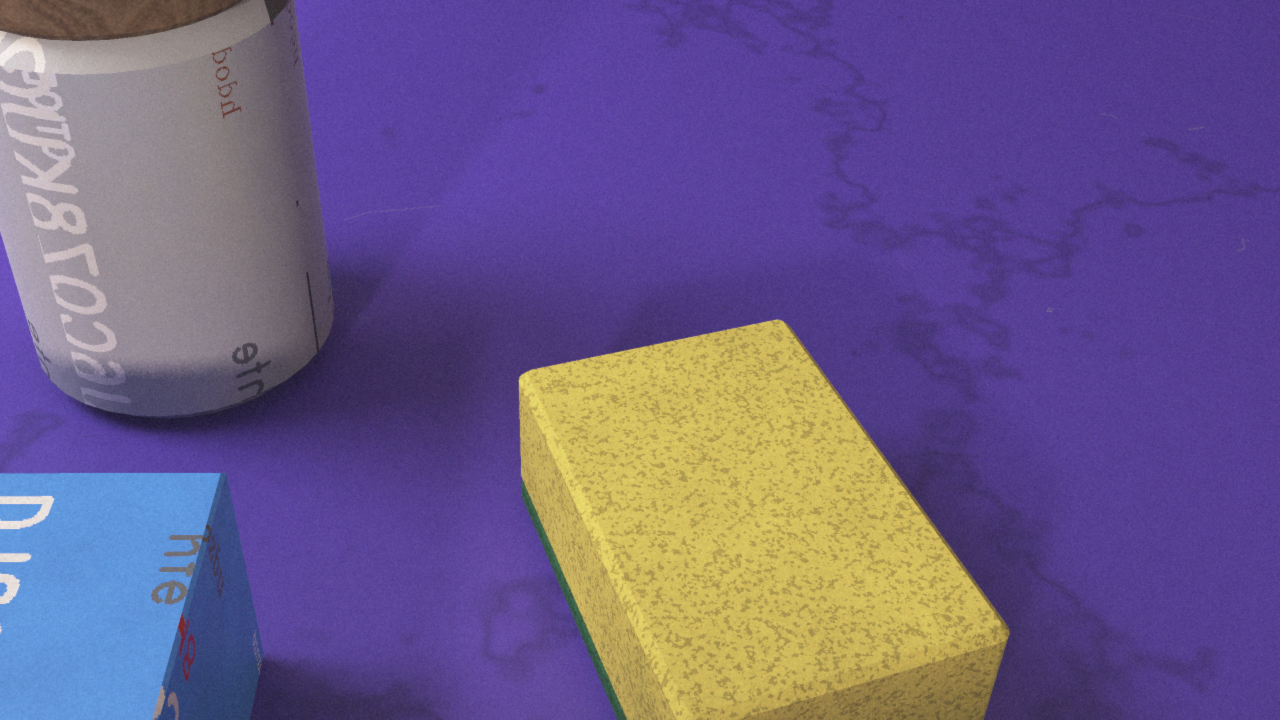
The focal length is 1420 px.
Question: Which sits further from the lens, pixel <361, 29> or pixel <522, 640>?
Answer: I'd go with pixel <361, 29>.

Question: Please estimate how far pixel <542, 167> lies from pixel <708, 530>.
Answer: My estimate is 20.8 cm.

Question: What's the straight distance from pixel <361, 29> over to pixel <202, 304>?
Answer: Looks like 22.7 cm.

